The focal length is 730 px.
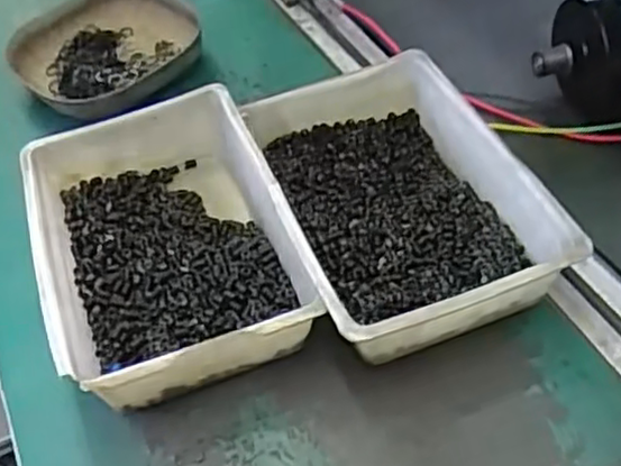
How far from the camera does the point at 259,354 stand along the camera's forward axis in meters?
0.38

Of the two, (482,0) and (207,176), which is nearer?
(207,176)

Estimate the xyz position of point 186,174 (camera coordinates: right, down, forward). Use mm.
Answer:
(-87, -41, 515)

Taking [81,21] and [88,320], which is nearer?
[88,320]

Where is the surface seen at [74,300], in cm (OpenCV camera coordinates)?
(-13.5, 3.9, 41.9)

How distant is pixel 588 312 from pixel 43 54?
1.555ft

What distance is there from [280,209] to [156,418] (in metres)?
0.13

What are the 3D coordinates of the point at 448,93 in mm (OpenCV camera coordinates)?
(90, -90, 471)

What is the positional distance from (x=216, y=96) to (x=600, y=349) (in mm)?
278

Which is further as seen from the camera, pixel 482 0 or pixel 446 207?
pixel 482 0

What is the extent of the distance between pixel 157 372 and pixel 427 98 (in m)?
0.26

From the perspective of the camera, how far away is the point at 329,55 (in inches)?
23.14

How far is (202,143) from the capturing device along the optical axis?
50.0 centimetres

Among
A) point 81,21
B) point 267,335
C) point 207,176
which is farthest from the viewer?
point 81,21

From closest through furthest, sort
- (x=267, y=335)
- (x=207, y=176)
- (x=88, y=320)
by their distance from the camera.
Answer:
(x=267, y=335) < (x=88, y=320) < (x=207, y=176)

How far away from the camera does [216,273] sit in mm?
429

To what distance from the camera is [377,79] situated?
48.3cm

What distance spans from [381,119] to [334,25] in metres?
0.14

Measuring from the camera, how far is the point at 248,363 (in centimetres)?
39.1

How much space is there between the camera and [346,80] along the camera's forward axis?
0.48 m

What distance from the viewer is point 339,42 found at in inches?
23.57

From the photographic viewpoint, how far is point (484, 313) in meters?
0.38

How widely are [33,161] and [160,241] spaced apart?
0.344ft
